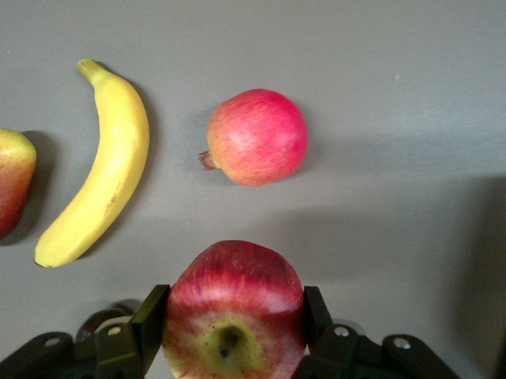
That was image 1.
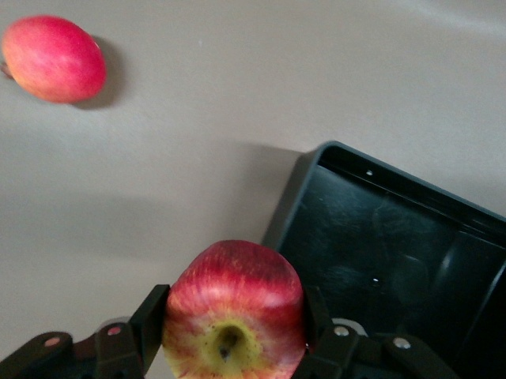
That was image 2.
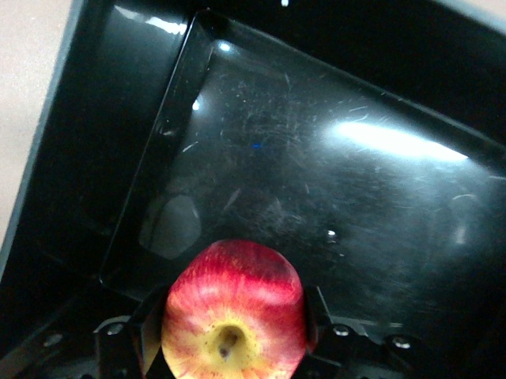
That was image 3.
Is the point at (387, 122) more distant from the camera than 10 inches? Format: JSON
{"answer": false}
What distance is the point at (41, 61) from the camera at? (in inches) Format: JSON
{"answer_in": 8.4}
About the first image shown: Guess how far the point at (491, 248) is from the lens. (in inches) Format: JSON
{"answer_in": 11.2}
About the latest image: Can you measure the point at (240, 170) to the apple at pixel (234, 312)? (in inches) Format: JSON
{"answer_in": 4.6}
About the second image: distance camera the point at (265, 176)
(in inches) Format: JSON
{"answer_in": 13.8}
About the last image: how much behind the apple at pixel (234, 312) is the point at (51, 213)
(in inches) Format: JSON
{"answer_in": 0.9}
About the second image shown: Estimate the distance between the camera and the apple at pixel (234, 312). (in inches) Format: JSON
{"answer_in": 5.0}
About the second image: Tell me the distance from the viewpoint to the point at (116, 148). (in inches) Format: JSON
{"answer_in": 13.2}
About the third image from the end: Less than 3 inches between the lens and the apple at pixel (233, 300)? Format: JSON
{"answer": false}
